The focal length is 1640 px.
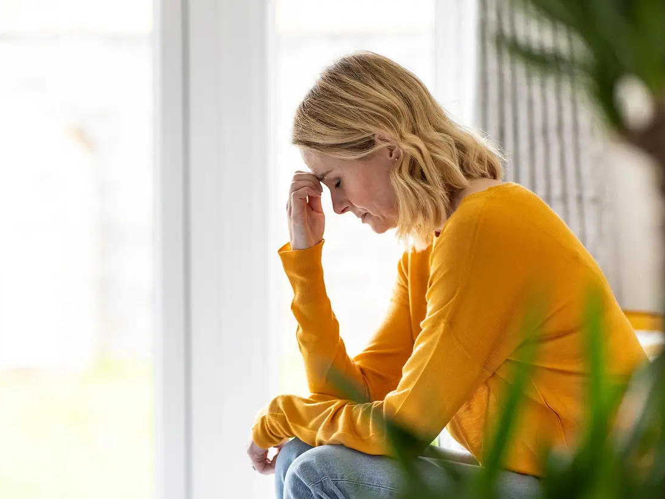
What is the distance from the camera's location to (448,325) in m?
2.49

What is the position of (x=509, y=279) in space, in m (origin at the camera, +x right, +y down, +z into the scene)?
(0.27, 0.04, 2.47)

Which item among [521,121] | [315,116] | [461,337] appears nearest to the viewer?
[461,337]

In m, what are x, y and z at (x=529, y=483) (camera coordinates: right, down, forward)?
(0.29, 0.35, 2.46)

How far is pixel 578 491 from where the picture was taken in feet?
3.01

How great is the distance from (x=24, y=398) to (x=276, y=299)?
0.82m

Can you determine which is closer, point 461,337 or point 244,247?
point 461,337

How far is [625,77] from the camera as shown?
3.09ft

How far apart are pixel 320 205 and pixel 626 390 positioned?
8.21 ft

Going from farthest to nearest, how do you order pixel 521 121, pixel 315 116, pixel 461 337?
pixel 521 121
pixel 315 116
pixel 461 337

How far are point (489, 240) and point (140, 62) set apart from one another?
8.27 ft

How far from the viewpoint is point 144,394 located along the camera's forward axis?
4.89 meters

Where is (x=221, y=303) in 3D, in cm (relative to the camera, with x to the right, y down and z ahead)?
(-31, 15, 465)

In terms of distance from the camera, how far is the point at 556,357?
101 inches

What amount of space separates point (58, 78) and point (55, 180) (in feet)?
0.99

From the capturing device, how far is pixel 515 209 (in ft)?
8.48

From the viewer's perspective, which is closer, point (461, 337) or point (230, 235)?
point (461, 337)

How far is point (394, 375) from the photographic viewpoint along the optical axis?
3463mm

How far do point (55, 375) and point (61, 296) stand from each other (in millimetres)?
235

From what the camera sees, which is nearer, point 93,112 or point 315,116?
point 315,116

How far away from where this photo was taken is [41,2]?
4.81 m

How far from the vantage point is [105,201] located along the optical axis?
4.87m

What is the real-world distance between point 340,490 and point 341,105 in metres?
0.69
